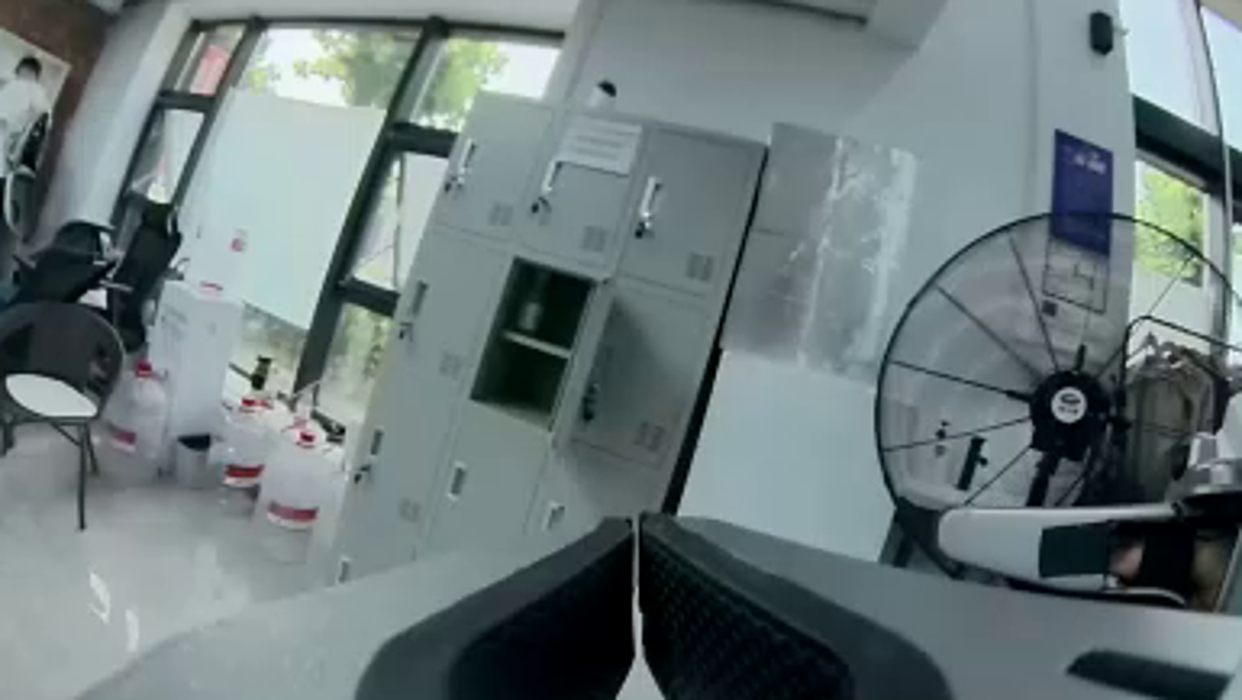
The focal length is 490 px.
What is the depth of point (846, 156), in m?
1.266
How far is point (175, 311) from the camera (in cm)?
171.7
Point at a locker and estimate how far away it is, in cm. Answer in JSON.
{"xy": [691, 182], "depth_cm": 126.3}
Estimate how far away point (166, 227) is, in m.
2.052
